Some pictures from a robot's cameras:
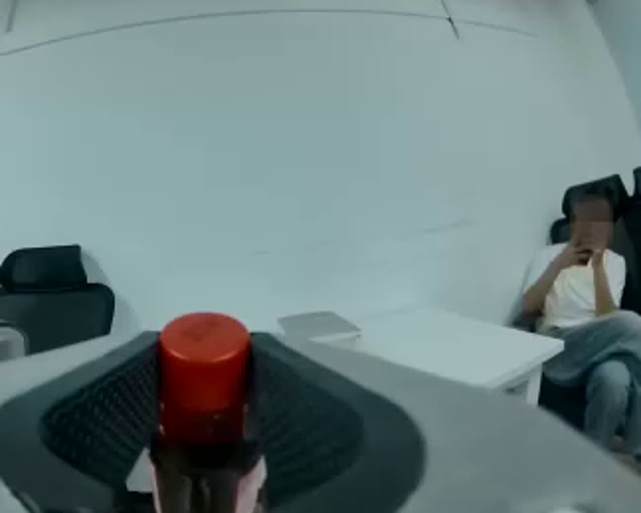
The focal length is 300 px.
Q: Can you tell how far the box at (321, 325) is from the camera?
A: around 92.3 cm
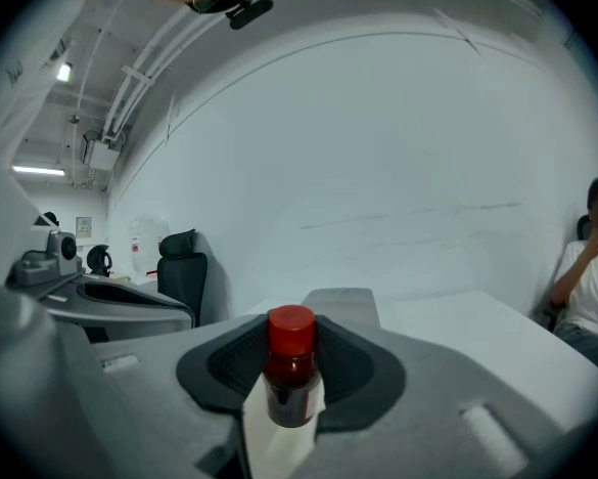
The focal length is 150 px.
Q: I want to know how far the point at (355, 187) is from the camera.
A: around 53.4 cm
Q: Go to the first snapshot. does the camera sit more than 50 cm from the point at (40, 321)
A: yep
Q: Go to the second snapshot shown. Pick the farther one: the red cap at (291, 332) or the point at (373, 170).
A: the point at (373, 170)
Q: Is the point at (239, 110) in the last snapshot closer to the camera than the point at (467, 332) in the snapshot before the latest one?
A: yep
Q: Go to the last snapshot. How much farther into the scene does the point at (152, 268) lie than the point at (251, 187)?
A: around 18.0 cm
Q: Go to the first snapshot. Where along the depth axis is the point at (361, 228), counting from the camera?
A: around 120.3 cm
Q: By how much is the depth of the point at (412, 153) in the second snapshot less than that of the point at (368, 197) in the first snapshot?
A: 76.0 cm
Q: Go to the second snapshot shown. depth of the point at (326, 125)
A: around 55.0 cm
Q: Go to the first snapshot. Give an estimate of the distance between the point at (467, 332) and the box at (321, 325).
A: around 46.1 cm
